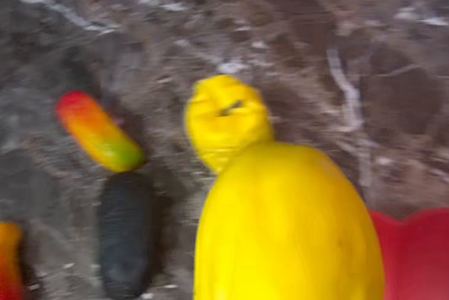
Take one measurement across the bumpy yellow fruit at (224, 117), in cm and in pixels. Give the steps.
Actual span ≈ 5.9 cm
Opposite edges: (190, 139), (259, 95)
Span in pixels = √((259 − 190)² + (139 − 95)²) = 82 px
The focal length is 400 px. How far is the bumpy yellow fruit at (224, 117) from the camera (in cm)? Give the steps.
Depth = focal length × actual span ÷ span in pixels = 400 × 5.9 ÷ 82 = 28.8 cm
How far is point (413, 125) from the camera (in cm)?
34.5
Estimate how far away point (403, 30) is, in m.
0.37
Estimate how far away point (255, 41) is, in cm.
37.6
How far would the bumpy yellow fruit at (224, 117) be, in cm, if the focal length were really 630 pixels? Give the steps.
Depth = focal length × actual span ÷ span in pixels = 630 × 5.9 ÷ 82 = 45.3 cm
